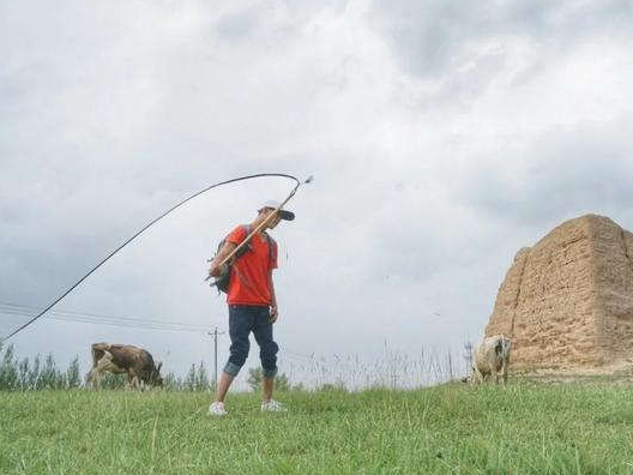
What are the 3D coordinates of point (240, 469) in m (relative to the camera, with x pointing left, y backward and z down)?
(0.36, -3.17, 1.11)

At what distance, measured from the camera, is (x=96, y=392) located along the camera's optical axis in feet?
31.8

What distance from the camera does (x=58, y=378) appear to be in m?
10.6

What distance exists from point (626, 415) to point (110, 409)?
4.85 m

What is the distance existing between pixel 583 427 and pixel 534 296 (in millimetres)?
15494

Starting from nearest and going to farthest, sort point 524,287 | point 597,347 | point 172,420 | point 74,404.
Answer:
point 172,420 → point 74,404 → point 597,347 → point 524,287

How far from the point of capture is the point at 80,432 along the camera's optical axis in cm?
528

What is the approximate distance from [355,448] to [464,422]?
1.89m

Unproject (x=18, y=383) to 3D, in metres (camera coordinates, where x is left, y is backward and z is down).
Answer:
(4.34, -9.71, 2.13)

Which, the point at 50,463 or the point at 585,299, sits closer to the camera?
the point at 50,463

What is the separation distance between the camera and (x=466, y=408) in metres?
5.92

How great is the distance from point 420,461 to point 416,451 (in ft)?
0.31

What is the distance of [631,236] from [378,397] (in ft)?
50.1

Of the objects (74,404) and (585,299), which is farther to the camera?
(585,299)

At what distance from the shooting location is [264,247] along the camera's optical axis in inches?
264

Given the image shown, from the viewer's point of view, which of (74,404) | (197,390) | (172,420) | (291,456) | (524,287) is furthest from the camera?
(524,287)

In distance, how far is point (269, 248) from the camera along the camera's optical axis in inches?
266

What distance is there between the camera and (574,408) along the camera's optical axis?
6.03 m

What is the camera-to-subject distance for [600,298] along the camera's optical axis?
17345 millimetres

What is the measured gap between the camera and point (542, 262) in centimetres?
1988

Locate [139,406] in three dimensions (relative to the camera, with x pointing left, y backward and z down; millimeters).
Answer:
(1883, -7077, 1795)

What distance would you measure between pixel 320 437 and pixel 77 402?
4243 mm
